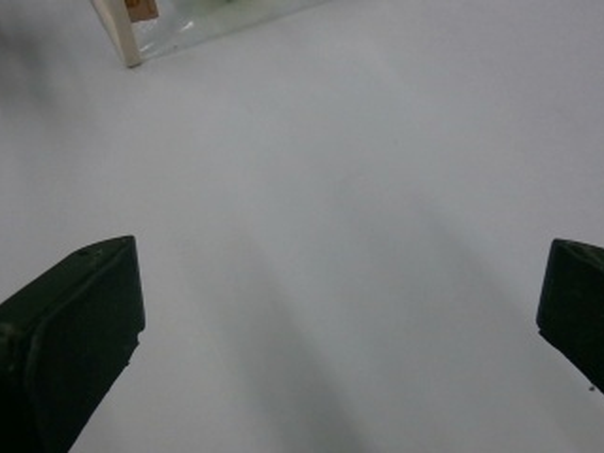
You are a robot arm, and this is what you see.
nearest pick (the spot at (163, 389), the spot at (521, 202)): spot at (163, 389)
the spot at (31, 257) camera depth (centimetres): 21
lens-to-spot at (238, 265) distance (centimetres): 20
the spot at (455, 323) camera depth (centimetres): 19
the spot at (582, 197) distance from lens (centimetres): 22
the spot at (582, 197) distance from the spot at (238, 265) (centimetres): 19
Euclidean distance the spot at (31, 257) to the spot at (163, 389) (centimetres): 10
